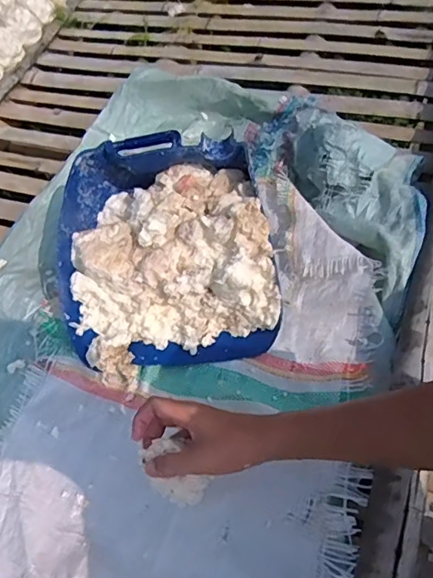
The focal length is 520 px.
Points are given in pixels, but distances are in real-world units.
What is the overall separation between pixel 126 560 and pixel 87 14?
1.200m

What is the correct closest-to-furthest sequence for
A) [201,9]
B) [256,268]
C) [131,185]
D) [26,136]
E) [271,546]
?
[271,546] → [256,268] → [131,185] → [26,136] → [201,9]

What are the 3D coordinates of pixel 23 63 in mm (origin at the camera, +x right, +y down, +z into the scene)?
(-434, -506, 1185)

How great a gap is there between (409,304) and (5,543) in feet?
1.875

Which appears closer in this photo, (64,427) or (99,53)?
(64,427)

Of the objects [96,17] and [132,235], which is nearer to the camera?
[132,235]

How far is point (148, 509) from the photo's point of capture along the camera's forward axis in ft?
2.045

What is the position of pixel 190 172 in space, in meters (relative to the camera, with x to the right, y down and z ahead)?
(-0.039, -0.176, 0.783)

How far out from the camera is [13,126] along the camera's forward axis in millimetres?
1117

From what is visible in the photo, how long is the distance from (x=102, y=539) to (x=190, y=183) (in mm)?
491

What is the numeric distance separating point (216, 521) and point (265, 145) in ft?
1.967

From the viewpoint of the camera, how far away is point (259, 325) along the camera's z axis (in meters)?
0.705

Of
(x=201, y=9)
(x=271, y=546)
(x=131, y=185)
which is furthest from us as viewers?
(x=201, y=9)

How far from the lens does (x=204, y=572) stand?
1.888 feet

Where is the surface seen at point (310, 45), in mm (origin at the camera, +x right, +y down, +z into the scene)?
(189, -490, 1048)

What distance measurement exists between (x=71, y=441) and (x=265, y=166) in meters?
0.528

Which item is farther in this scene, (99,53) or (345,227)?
(99,53)

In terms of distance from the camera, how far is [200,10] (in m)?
1.193

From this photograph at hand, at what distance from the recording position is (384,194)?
767 millimetres

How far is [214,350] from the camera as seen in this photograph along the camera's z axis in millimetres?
726

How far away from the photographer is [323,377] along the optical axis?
660 millimetres

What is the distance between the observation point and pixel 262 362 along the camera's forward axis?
703mm
